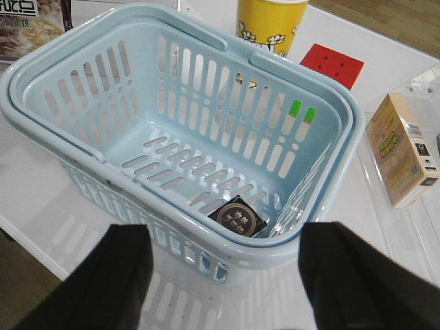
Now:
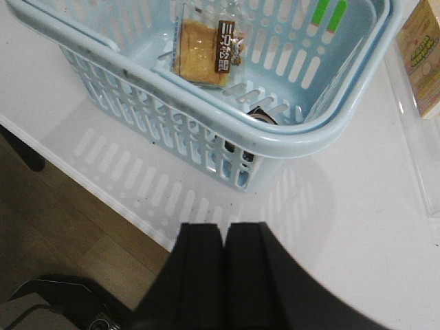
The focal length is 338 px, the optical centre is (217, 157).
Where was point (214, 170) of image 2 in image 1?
[194, 261]
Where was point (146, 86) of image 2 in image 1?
[128, 195]
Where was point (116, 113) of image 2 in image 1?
[98, 202]
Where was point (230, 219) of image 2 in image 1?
[209, 315]
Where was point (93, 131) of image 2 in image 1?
[74, 218]
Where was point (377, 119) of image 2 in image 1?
[351, 208]
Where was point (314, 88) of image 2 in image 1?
[291, 178]
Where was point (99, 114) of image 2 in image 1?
[82, 200]
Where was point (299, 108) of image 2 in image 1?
[277, 195]
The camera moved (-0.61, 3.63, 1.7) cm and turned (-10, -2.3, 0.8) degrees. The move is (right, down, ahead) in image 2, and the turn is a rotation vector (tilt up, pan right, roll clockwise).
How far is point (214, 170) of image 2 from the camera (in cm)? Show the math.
Match in image 1: (194, 261)
Lens distortion: small
Corrected for the turn = (194, 261) rotated by (10, 2.3, -0.8) degrees = (209, 199)
Disparity in y = 199 - 170 = 29 px
Pixels from centre = 199 - 157 = 42 px
Depth = (focal length × move down - pixels from centre × move ahead) / disparity = (338 × 3.63 - 42 × 1.7) / 29 = (1226.94 - 71.4) / 29 = 1155.54 / 29 = 39.8 cm
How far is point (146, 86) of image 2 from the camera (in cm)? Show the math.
Match in image 1: (128, 195)
Lens distortion: small
Corrected for the turn = (128, 195) rotated by (10, 2.3, -0.8) degrees = (143, 137)
Disparity in y = 137 - 86 = 51 px
Pixels from centre = 137 - 157 = -20 px
Depth = (focal length × move down - pixels from centre × move ahead) / disparity = (338 × 3.63 - (-20) × 1.7) / 51 = (1226.94 - (-34)) / 51 = 1260.94 / 51 = 24.7 cm
